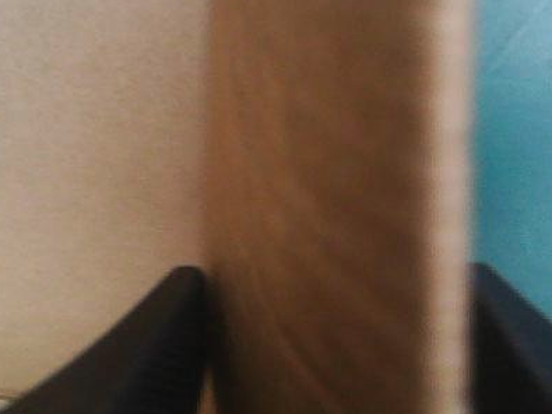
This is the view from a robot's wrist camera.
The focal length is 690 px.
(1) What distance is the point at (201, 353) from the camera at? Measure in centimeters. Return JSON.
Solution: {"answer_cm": 12.2}
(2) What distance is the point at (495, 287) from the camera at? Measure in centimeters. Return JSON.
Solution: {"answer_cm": 10.8}
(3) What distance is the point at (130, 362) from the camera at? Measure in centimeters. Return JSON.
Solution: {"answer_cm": 9.1}
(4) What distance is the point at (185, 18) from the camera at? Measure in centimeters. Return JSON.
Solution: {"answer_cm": 14.1}
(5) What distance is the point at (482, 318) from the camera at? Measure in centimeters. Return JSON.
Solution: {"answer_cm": 10.3}
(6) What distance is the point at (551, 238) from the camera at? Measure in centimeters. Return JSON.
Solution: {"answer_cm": 15.0}
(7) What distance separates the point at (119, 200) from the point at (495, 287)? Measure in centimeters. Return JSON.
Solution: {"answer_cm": 8.6}
